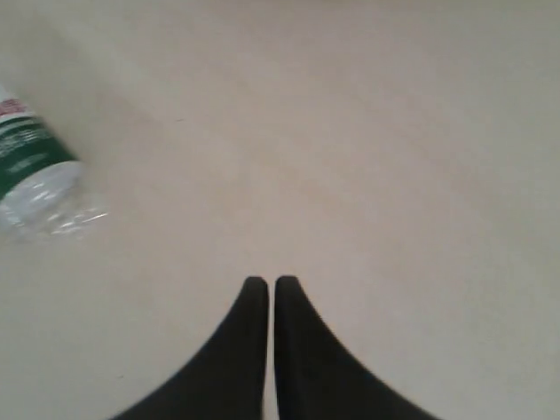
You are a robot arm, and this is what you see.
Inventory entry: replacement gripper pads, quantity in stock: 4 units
Depth of pixel <520, 395> minus depth of the bottle @ <35, 178>, in mm? 81 mm.
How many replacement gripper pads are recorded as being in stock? The inventory records 4 units of replacement gripper pads in stock.
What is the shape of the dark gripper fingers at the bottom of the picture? The fingers taper upward to narrow tips that sit side by side.
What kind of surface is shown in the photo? A plain, pale beige surface
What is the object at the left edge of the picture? A green and white cylindrical container
